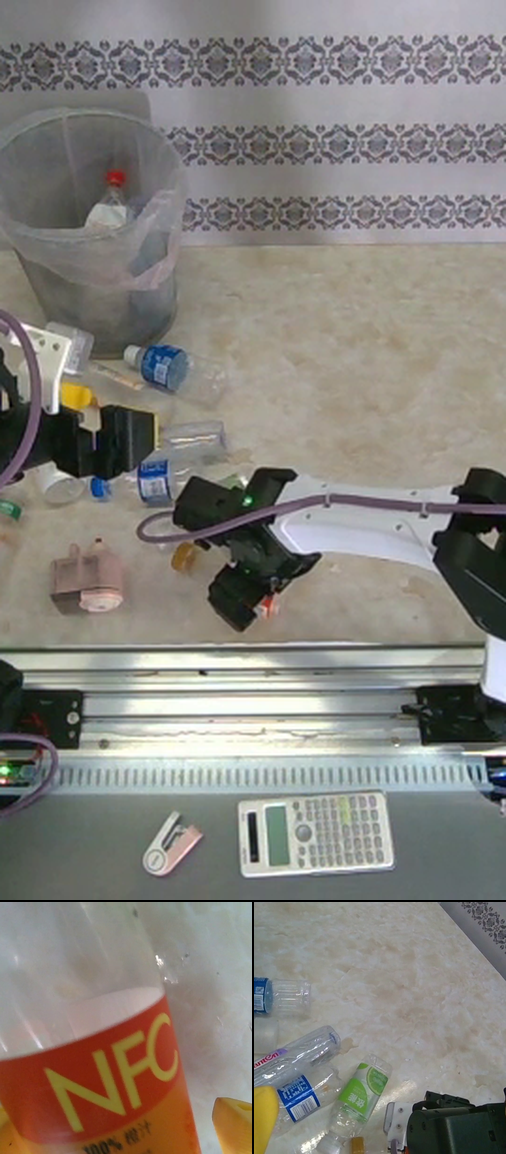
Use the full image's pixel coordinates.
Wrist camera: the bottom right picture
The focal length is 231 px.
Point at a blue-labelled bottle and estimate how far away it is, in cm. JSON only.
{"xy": [260, 995], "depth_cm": 37.6}
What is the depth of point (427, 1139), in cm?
18.9
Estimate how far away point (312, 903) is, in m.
0.621
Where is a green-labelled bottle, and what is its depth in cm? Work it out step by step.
Position in the image: (360, 1092)
Endpoints: (337, 1098), (370, 1115)
Size in pixels = √((370 - 337)² + (1115 - 1098)²) = 37 px
Real size ≈ 5.5 cm
Depth = focal length × real size / size in pixels = 231 × 5.5 / 37 = 34.3 cm
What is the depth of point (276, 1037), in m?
0.372
